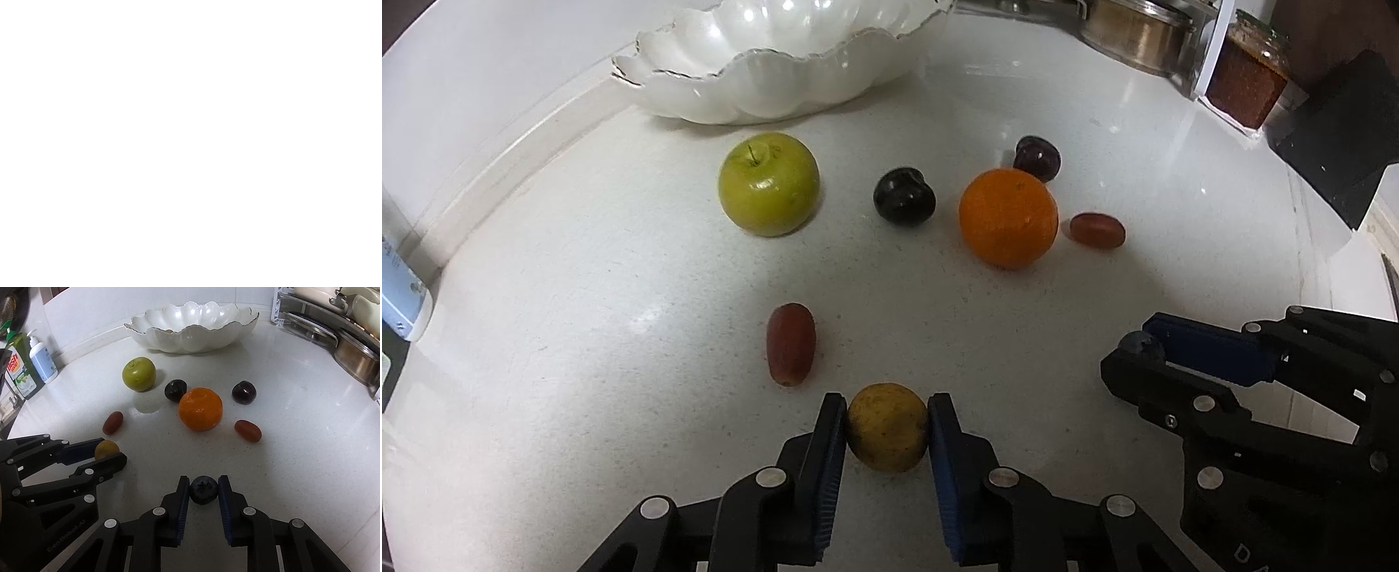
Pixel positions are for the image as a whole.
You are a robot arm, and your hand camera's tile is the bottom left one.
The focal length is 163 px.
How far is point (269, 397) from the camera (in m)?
0.200
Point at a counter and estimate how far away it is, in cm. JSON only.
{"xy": [294, 456], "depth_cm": 15.0}
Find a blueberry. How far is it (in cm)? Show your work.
Location: (203, 490)
Edges: (203, 475), (203, 505)
Size in pixels = 505 - 475 = 30 px
Real size ≈ 2.2 cm
Depth = focal length × real size / size in pixels = 163 × 2.2 / 30 = 12.0 cm
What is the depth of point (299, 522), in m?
0.063
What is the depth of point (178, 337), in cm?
21.1
